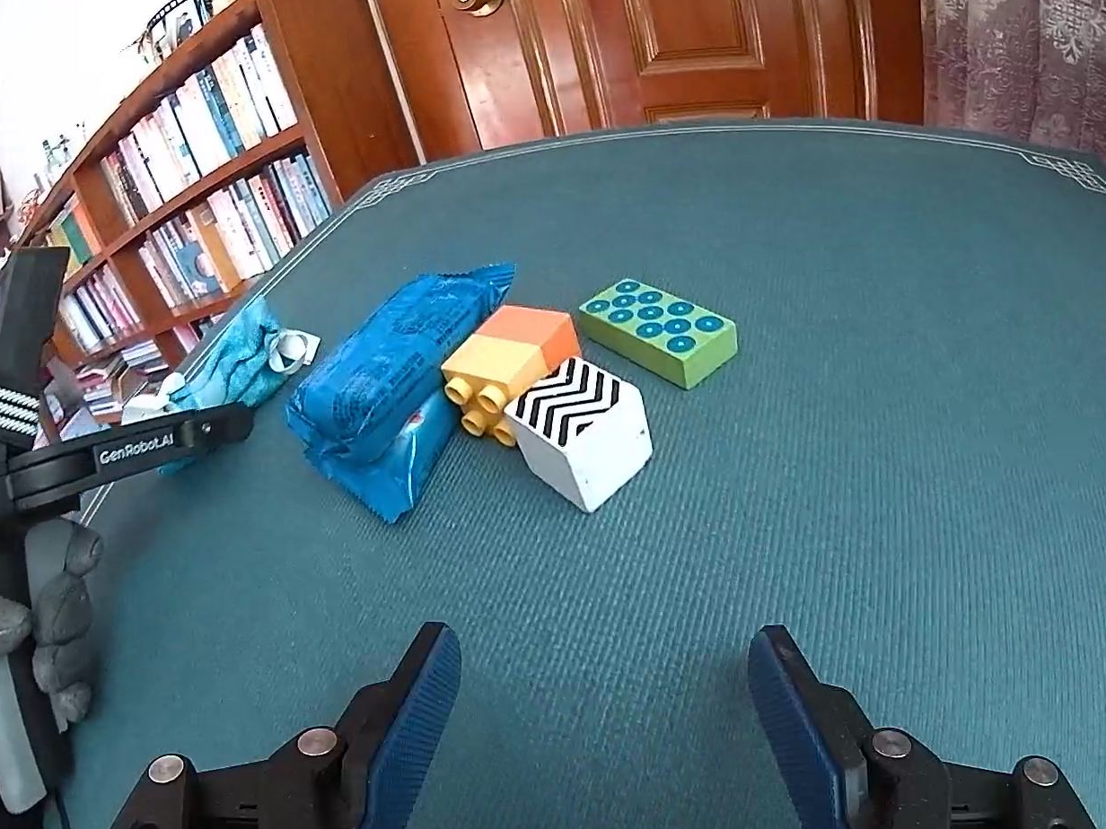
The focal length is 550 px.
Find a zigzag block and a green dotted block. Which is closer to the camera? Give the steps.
Zigzag block: pixel (587, 431), depth ~ 15.0 cm
Green dotted block: pixel (659, 328), depth ~ 19.6 cm
Depths: 15.0 < 19.6
Closer: zigzag block
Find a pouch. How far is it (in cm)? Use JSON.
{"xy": [241, 355], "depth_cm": 23.3}
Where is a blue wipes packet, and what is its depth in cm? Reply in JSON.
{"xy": [394, 378], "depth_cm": 16.4}
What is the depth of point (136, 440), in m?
0.15
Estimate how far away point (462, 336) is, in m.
0.19
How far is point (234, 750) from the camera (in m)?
0.14
